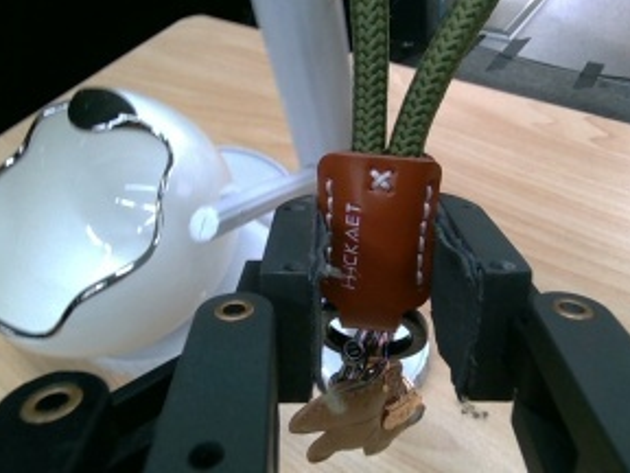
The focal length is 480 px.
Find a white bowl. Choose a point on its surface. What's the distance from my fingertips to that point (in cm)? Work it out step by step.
Where the fingertips would meet: pixel (373, 237), depth ≈ 11.2 cm
White bowl: pixel (44, 211), depth ≈ 26.9 cm
Ahead = object depth - fingertip depth = 26.9 - 11.2 = 15.7 cm
Right of the fingertips ≈ -17.5 cm
Down from the fingertips ≈ -0.6 cm
Total distance = sqrt(ahead^2 + right^2 + down^2) = sqrt(15.7^2 + (-17.5)^2 + (-0.6)^2) = 23.5 cm
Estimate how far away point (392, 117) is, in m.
0.37
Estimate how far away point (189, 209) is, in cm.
20.3
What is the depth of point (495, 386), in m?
0.08
